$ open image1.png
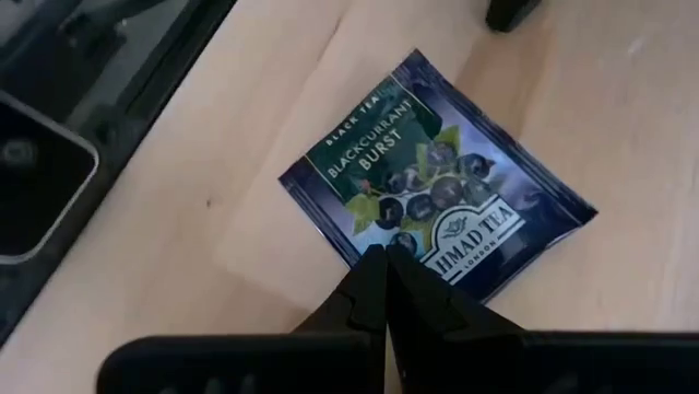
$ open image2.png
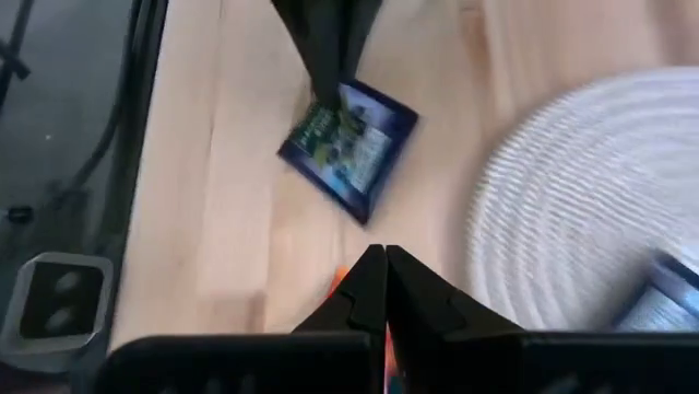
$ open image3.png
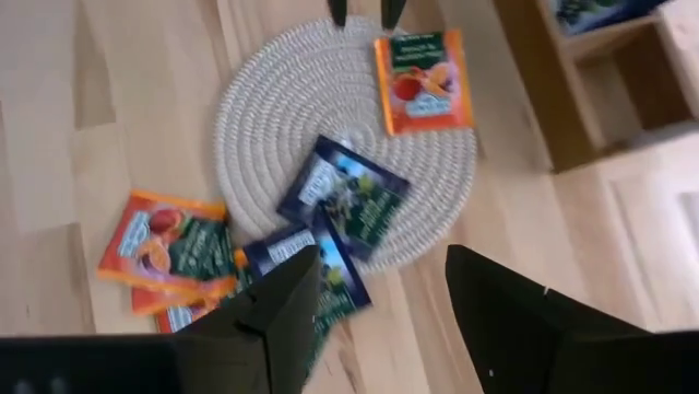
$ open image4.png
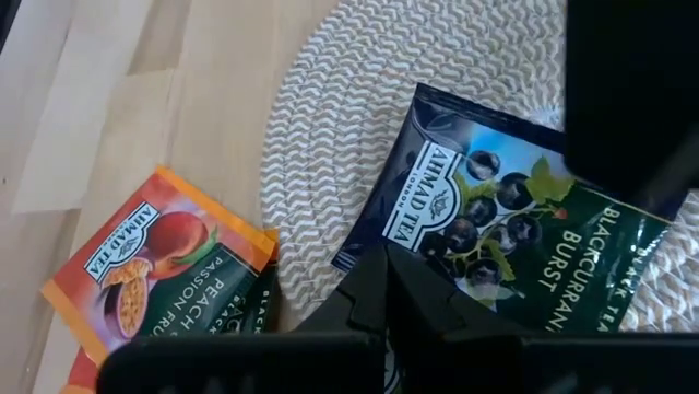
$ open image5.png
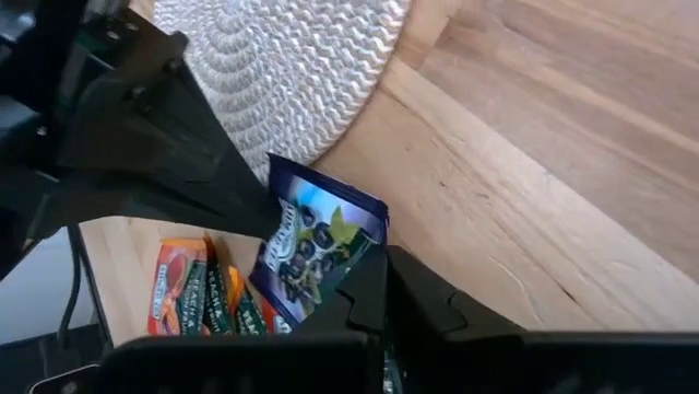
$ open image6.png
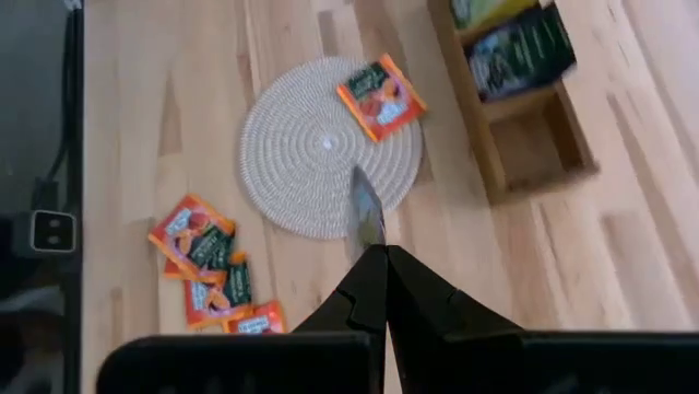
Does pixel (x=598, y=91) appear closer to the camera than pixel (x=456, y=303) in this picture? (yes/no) no
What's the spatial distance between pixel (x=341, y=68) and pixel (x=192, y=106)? I'd say 18.1 cm.
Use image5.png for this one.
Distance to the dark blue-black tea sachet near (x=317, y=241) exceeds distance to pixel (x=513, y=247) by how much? Close to 4.2 cm.
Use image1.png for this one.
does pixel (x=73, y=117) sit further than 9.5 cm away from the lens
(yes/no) yes
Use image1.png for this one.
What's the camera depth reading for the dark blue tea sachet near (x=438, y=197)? The depth is 11.1 cm.
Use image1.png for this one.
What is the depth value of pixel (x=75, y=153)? Pixel (x=75, y=153) sits about 11.4 cm away.
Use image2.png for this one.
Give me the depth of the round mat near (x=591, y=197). I'd estimate 17.2 cm.
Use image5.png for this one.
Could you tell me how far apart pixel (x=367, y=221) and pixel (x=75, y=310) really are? approx 34.0 cm
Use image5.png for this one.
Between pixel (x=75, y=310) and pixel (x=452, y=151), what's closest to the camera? Pixel (x=452, y=151) is closer to the camera.
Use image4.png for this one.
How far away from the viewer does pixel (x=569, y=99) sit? 9.6 cm, roughly.
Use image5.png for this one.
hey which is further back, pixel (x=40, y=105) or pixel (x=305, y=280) Farther: pixel (x=305, y=280)
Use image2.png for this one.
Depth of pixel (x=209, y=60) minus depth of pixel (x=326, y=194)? Roughly 4.4 cm farther from the camera.
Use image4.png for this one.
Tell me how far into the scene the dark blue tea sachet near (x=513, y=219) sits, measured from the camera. Maybe 9.0 cm.
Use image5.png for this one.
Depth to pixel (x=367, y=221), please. It's about 12.1 cm away.
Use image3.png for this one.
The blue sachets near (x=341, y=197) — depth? 25.2 cm or so.
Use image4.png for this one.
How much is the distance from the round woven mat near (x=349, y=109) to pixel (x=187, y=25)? 8.5 cm
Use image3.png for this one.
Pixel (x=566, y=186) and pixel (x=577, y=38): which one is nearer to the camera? Pixel (x=577, y=38) is the nearer one.
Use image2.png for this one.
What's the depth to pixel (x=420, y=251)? The camera is 18.5 cm from pixel (x=420, y=251).
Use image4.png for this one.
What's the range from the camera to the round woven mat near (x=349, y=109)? 11.2 cm from the camera.
